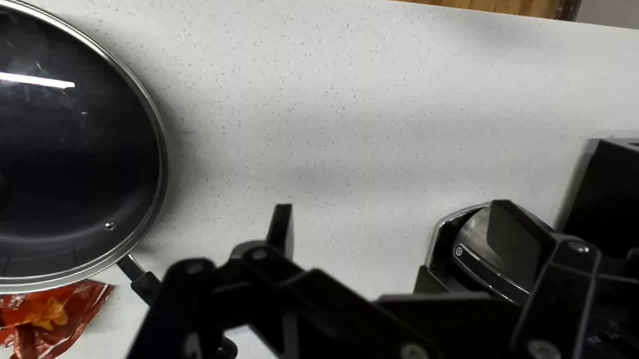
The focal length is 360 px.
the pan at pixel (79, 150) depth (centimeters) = 39
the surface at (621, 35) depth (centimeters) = 56
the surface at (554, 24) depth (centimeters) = 51
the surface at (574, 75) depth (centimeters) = 56
